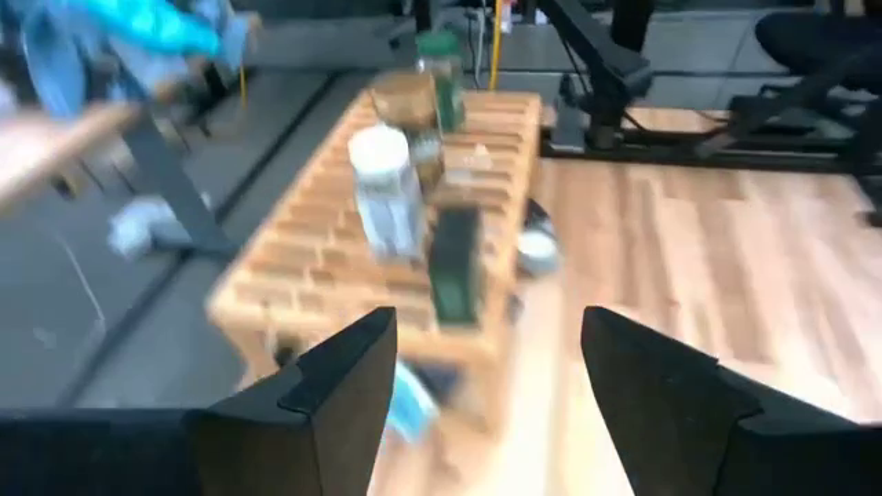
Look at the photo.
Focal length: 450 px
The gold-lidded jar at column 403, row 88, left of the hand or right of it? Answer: left
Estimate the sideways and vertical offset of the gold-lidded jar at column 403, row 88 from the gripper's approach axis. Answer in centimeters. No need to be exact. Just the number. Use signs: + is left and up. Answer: 5, 6
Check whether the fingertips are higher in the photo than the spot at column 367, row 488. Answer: yes
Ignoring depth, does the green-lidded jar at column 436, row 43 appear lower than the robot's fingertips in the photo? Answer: no
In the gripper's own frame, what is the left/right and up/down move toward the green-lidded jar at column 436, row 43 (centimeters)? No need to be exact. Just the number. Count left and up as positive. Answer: 2, 10
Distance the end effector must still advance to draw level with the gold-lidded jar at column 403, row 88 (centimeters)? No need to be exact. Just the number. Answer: 34
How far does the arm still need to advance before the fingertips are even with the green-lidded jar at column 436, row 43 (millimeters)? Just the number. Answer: 433
